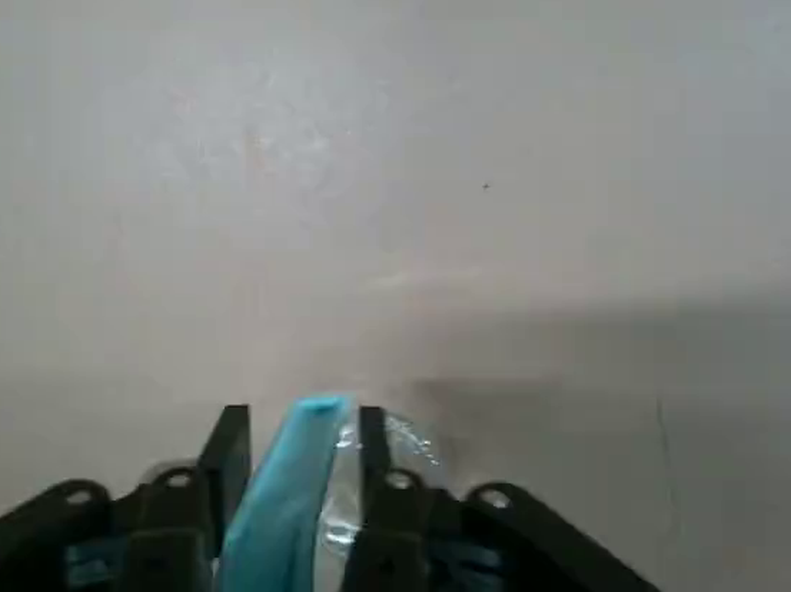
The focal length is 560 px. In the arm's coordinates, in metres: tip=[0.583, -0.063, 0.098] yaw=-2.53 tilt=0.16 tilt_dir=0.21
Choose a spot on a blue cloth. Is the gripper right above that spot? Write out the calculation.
Blue cloth: at (268, 549)
Spot straight below the gripper: (307, 435)
Gap right in the image ≈ -0.002 m
Gap up in the image ≈ -0.015 m
Image right, in the arm's axes = (cos(yaw), sin(yaw)) = (cos(-2.53), sin(-2.53)) = (-0.819, -0.574)
Image up, in the arm's axes = (-sin(yaw), cos(yaw)) = (0.574, -0.819)
Move = gap right × image right + gap up × image up = -0.002 × (-0.819, -0.574) + (-0.015) × (0.574, -0.819) = (-0.007, 0.013) m
New position = tip + move = (0.583, -0.063) + (-0.007, 0.013) = (0.576, -0.050) m
Length of the move = √((-0.007)² + 0.013²) = 0.015 m
Lined up (within 0.02 m)? 0.015 < 0.02, so yes
